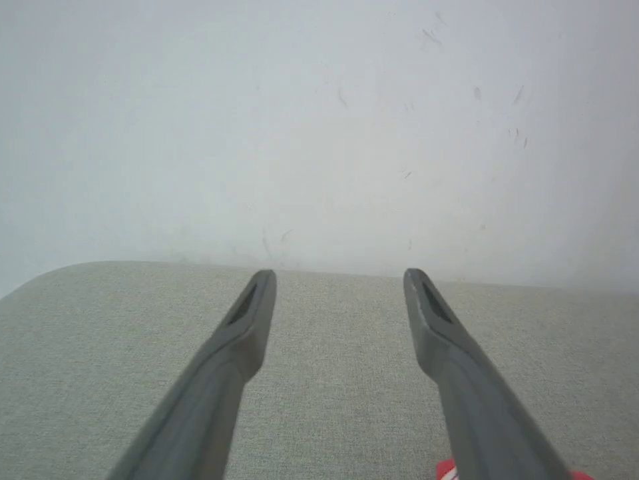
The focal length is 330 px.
(1) which of point (134,230) and point (157,378) does the camera see from farther away
Solution: point (134,230)
(2) Need depth of point (26,45) from the camera. [centimeters] Number only.
Solution: 49.5
(3) Taking depth into account, what's the distance between point (565,227) and point (426,162)? [centimeters] Number only.
Solution: 30.0
(4) How far off is point (565,227) from whoever took this picture? [centimeters] Number only.
Solution: 56.3
(5) Along the viewing direction, how far away is point (482,399)? [centimeters] Number only.
Solution: 6.0
